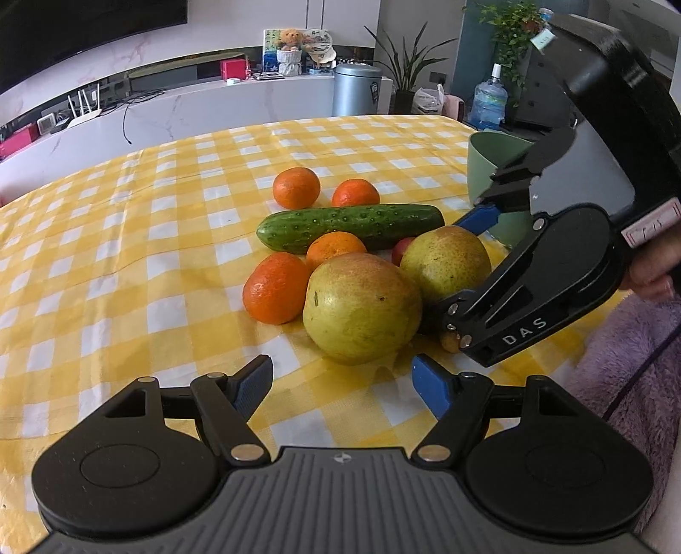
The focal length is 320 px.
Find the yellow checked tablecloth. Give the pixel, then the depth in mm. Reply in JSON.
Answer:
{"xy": [128, 264], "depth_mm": 240}

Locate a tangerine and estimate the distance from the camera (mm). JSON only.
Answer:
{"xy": [277, 288], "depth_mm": 194}

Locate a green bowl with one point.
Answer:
(490, 158)

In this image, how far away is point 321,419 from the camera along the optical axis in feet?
0.554

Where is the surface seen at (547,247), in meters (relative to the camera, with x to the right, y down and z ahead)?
(0.087, -0.016, 0.114)

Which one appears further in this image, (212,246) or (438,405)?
(212,246)

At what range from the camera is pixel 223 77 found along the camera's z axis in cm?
140.5

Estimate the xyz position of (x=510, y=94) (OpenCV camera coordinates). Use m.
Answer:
(1.425, -1.607, 2.069)

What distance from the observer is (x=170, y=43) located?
1139 millimetres

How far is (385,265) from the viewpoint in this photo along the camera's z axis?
0.170m

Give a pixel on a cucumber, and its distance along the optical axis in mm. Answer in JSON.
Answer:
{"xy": [349, 226], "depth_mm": 250}

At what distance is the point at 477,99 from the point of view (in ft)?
6.593

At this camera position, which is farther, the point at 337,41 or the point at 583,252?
the point at 337,41

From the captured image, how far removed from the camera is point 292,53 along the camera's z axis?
141.1cm

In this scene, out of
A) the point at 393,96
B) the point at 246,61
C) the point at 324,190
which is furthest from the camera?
the point at 393,96

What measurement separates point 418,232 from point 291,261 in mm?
123

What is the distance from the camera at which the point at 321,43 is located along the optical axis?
147.4 centimetres

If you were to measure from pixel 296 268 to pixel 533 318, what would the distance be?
14.1 cm

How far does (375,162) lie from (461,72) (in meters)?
2.385

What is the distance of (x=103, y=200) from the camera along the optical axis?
316mm

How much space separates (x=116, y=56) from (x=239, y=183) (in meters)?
1.676
